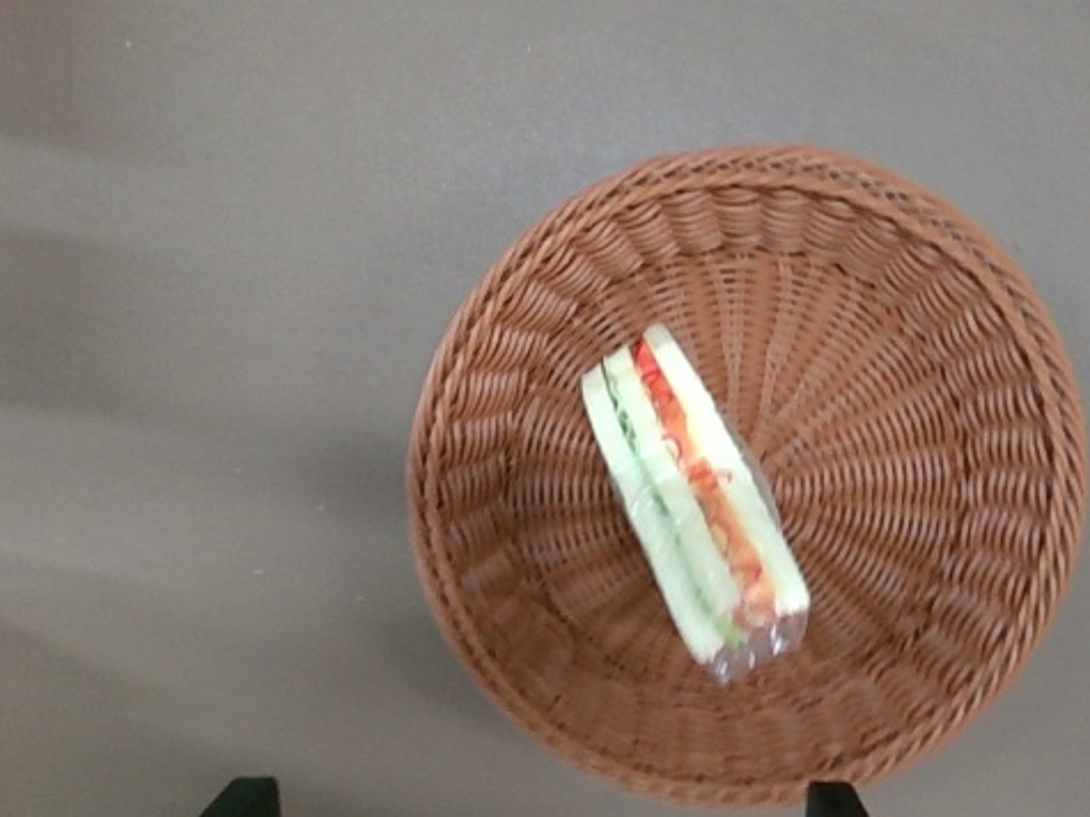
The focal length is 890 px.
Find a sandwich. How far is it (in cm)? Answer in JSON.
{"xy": [694, 503], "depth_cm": 34.6}
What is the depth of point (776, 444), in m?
0.42
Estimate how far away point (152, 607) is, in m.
0.46
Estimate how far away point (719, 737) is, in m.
0.44
